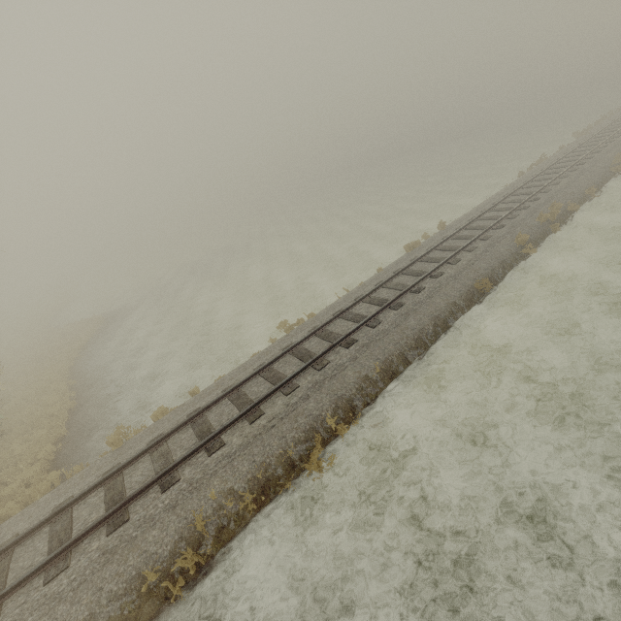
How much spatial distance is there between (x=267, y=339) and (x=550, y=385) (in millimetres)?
11844

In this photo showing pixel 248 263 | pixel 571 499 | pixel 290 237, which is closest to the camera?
pixel 571 499

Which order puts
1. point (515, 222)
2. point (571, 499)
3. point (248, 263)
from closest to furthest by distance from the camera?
point (571, 499)
point (515, 222)
point (248, 263)

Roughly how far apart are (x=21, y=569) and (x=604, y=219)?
2642 cm

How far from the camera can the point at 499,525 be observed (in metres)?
6.29

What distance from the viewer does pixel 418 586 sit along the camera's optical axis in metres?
5.82

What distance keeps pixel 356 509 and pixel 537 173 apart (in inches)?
1036

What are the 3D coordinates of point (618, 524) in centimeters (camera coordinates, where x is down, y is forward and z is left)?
(396, 575, -571)

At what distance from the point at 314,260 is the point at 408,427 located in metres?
18.8

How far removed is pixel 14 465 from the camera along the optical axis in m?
12.7

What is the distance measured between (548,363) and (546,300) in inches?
150

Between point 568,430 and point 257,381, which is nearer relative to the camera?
point 568,430

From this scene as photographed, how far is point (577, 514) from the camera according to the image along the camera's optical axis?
606 centimetres

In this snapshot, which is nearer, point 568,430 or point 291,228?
point 568,430

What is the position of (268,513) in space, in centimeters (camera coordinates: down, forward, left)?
(508, 775, 105)

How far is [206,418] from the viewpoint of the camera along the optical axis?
10352 mm

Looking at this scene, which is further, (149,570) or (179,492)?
(179,492)

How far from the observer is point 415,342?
1098cm

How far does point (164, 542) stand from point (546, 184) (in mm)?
25349

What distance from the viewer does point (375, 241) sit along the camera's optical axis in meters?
25.3

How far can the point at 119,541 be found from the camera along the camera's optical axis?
7.51 m
